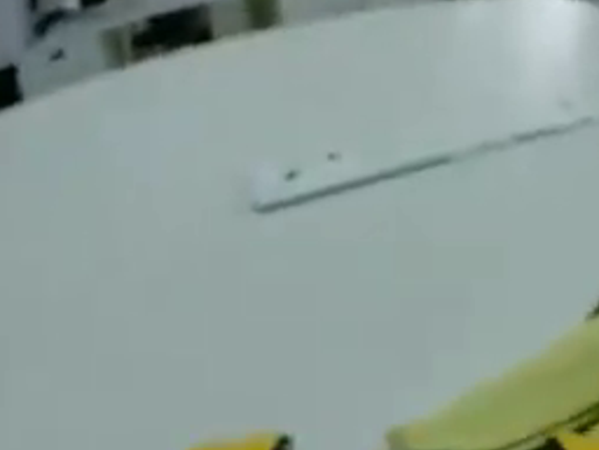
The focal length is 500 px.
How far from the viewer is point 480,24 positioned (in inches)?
25.61

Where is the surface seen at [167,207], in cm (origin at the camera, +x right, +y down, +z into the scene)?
(-8.5, -1.1, 31.2)

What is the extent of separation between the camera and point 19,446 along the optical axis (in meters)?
0.17

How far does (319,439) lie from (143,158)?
1.002ft

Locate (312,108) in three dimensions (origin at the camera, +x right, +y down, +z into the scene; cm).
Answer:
(0.9, -9.9, 42.1)

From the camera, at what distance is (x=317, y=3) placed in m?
2.02

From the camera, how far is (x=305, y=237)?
25.4cm

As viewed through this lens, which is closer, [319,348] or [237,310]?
[319,348]

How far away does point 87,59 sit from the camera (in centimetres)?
186.9

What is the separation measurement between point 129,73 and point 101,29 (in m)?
1.39

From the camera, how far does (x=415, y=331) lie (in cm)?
18.4

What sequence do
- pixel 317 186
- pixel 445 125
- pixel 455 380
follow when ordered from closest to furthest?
pixel 455 380, pixel 317 186, pixel 445 125

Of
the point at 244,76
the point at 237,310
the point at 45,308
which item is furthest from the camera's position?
the point at 244,76

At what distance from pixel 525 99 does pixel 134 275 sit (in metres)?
0.32

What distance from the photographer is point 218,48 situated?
75.0 centimetres

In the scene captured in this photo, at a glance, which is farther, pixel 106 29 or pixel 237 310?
pixel 106 29

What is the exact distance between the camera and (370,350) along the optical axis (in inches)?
7.13

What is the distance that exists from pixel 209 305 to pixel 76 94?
605 millimetres

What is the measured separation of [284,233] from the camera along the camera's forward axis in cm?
26.1

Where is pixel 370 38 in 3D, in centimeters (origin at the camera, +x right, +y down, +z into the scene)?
(8.9, -25.2, 63.9)

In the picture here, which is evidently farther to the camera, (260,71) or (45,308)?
(260,71)

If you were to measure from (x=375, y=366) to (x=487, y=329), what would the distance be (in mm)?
45

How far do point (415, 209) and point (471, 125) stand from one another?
12.0 centimetres
